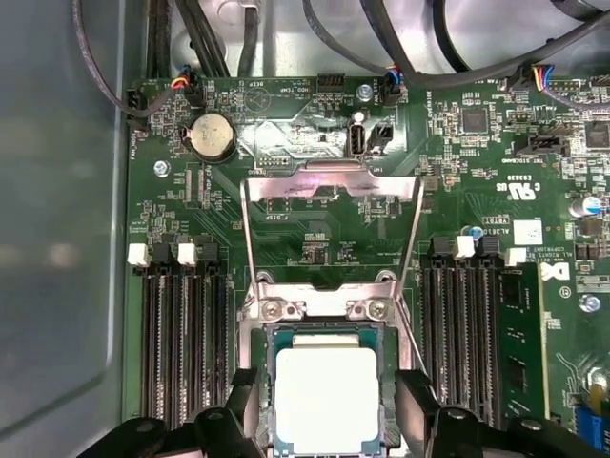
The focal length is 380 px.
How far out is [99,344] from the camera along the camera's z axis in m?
0.154

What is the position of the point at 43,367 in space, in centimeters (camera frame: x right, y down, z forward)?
(-8.5, 4.3, 12.1)

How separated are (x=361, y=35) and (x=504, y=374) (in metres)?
0.176

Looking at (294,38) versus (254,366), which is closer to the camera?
(254,366)

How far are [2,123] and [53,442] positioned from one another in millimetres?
103

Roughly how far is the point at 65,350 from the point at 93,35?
124 millimetres

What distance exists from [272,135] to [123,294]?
0.322 ft

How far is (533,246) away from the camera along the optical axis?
0.565 feet

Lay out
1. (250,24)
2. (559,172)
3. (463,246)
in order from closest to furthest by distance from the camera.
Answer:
(463,246) → (559,172) → (250,24)

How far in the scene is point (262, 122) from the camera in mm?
176

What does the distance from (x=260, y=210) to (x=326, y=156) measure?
40 mm

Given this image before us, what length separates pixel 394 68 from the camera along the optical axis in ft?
0.520

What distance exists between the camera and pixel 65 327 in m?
0.133

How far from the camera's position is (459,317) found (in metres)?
0.166

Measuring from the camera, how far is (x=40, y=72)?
4.82 inches

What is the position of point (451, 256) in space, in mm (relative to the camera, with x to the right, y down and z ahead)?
(63, 10, 162)

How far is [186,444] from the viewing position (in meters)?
0.092

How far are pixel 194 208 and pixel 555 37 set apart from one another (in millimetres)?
204

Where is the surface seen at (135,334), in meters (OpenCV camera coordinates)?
(-0.075, 0.045, 0.166)

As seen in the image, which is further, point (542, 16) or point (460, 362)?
point (542, 16)

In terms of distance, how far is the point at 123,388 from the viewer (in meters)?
0.165

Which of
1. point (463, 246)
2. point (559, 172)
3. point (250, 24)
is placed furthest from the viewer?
point (250, 24)
